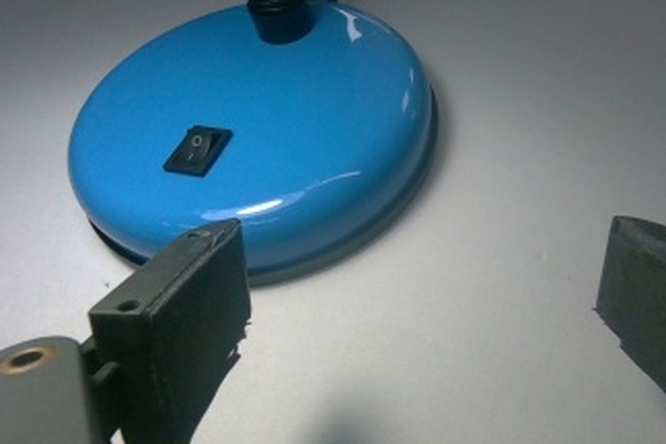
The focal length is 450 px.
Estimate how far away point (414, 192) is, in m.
0.162
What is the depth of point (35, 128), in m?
0.200
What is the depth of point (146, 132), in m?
0.158
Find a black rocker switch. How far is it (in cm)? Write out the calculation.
Position in the image: (198, 151)
Endpoints: (182, 174), (213, 127)
Apparent size = sqrt((213 - 182)**2 + (174 - 127)**2) = 56 px
True size ~ 1.9 cm
Distance = focal length * true size / apparent size = 450 * 1.9 / 56 = 15.3 cm
